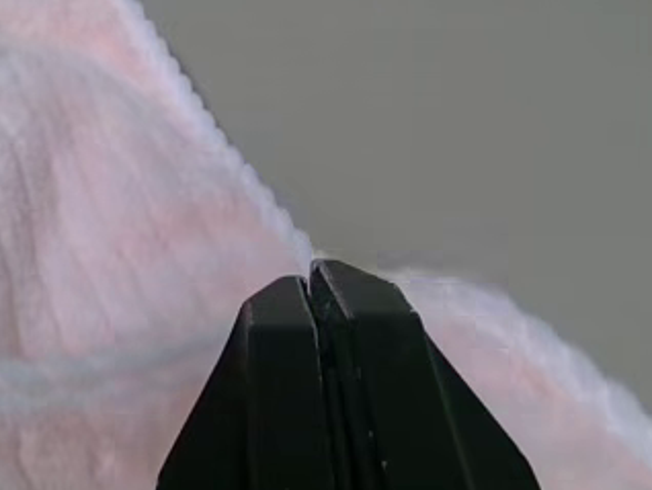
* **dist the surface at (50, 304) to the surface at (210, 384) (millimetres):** 115
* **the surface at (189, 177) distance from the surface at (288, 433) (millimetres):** 162
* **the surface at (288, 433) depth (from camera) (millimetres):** 66
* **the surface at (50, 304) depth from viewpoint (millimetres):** 178
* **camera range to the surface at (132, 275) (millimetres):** 188
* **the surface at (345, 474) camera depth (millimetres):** 66
